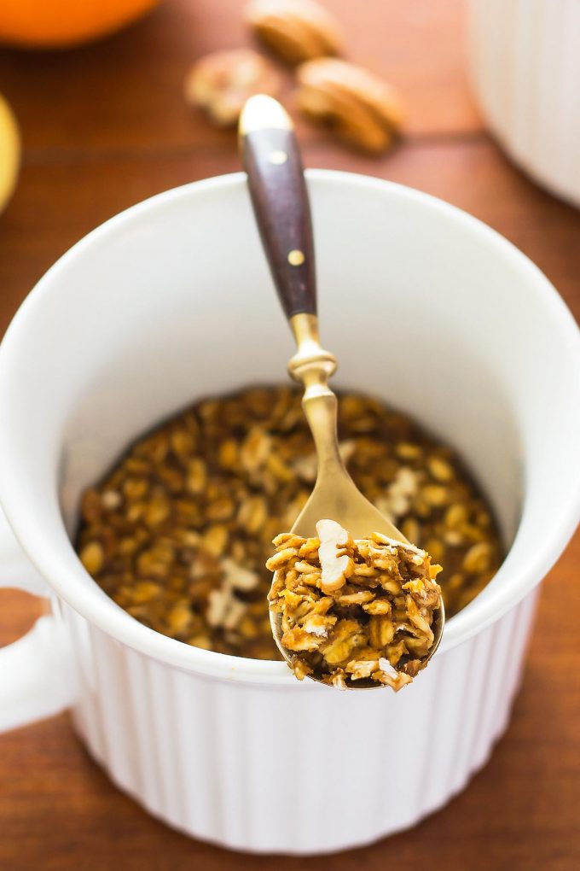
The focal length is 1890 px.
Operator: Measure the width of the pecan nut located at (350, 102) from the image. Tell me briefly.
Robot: 17 millimetres wide.
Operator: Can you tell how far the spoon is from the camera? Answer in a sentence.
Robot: It's roughly 356 millimetres from the lens.
